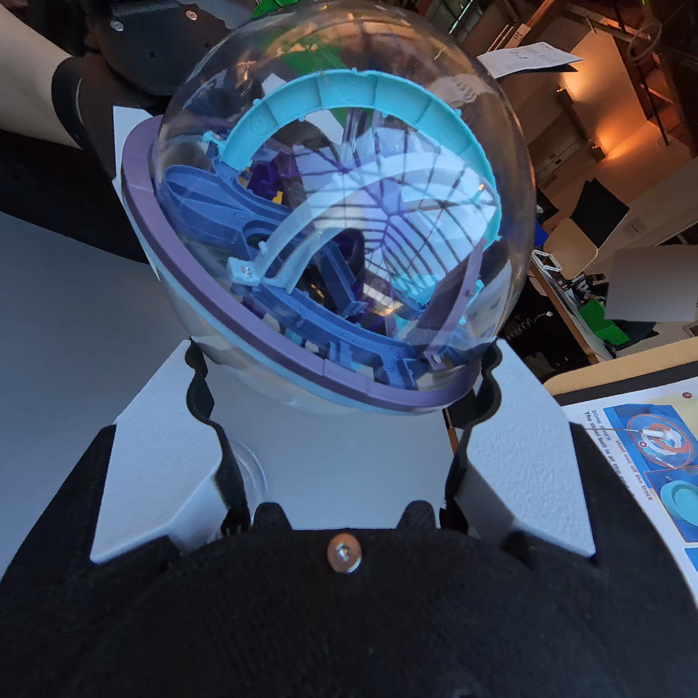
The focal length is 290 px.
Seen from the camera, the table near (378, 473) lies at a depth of 13.2 inches.
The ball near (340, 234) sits 3.5 inches from the camera.
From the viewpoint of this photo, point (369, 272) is 3.6 inches away.
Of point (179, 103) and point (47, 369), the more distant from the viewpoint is point (47, 369).
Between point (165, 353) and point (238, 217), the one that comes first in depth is point (238, 217).
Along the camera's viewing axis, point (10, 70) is 7.8 inches out.
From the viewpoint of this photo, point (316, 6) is 3.8 inches away.
